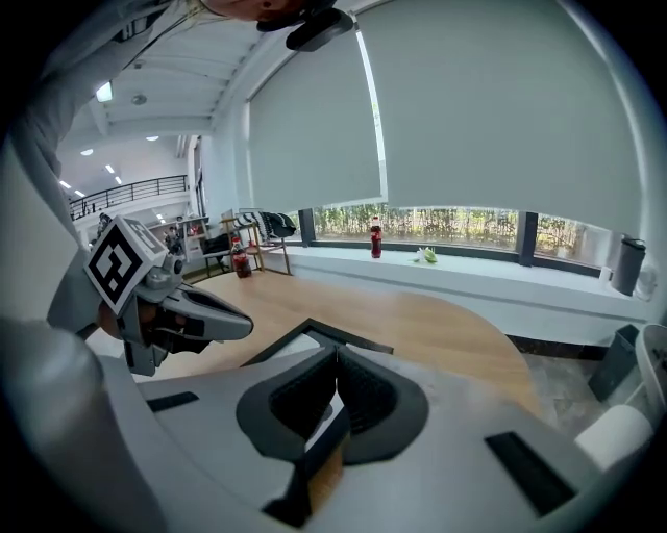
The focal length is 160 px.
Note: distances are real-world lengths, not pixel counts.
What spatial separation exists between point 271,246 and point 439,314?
171.6 centimetres

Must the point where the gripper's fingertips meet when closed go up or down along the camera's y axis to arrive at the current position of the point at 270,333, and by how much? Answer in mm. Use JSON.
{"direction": "down", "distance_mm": 64}

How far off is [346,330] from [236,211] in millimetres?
2396

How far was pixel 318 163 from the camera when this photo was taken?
114.0cm

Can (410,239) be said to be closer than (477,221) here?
No

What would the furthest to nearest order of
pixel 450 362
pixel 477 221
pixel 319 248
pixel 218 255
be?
pixel 218 255 > pixel 319 248 > pixel 477 221 > pixel 450 362

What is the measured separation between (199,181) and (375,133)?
684.8 centimetres

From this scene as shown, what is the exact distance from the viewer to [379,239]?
912mm

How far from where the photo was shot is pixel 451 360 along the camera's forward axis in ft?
0.54

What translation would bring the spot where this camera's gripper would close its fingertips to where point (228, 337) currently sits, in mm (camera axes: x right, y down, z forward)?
(-110, 23, 38)

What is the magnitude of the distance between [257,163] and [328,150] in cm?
116.6

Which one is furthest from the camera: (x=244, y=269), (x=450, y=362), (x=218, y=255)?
(x=218, y=255)

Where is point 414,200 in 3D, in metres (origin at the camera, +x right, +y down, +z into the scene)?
(0.457, -0.398, 0.826)

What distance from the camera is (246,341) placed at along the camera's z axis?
239 millimetres

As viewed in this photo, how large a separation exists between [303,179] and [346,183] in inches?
18.22

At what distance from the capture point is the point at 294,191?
139.0 cm

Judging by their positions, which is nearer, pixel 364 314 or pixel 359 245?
pixel 364 314

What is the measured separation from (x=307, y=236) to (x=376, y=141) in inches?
41.06

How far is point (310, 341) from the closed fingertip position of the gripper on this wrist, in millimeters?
141

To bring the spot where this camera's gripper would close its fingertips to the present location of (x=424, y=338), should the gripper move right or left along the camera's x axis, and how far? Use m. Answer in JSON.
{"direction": "right", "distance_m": 0.143}

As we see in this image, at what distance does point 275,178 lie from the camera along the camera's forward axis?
151.0 centimetres

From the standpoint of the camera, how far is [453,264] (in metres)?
0.70

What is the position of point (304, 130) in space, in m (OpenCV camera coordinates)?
(-0.272, -1.205, 1.106)

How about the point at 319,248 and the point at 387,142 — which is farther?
the point at 319,248

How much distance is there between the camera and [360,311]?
308 millimetres

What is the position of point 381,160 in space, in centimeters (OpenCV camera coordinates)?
(28.8, -67.6, 85.8)

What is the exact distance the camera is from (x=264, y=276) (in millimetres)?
575
